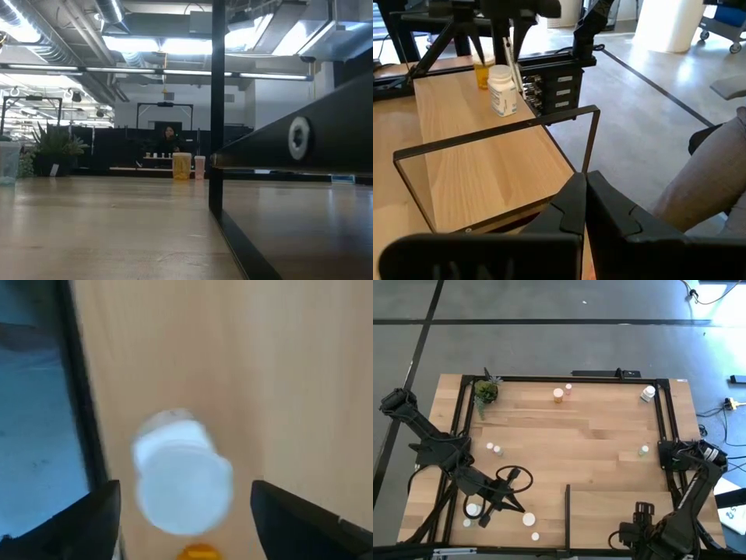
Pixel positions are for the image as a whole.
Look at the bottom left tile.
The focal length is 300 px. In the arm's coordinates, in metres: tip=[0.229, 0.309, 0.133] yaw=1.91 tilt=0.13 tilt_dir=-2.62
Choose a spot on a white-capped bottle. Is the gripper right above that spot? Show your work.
White-capped bottle: pixel (180, 481)
Where the gripper would land: (189, 481)
Offset right in the image: about -0.003 m
Offset up in the image: about 0.000 m
Image right, in the arm's axes = (cos(yaw), sin(yaw)) = (cos(1.91), sin(1.91)) = (-0.333, 0.943)
Image up, in the arm's axes = (-sin(yaw), cos(yaw)) = (-0.943, -0.333)
Move = offset right * image right + offset up * image up = -0.003 * (-0.333, 0.943) + 0.000 * (-0.943, -0.333) = (0.001, -0.003) m
New position = tip + move = (0.229, 0.309) + (0.001, -0.003) = (0.230, 0.306) m
Distance to move = sqrt(0.001^2 + (-0.003)^2) = 0.003 m
Lined up (within 0.02 m)? 0.003 < 0.02, so yes
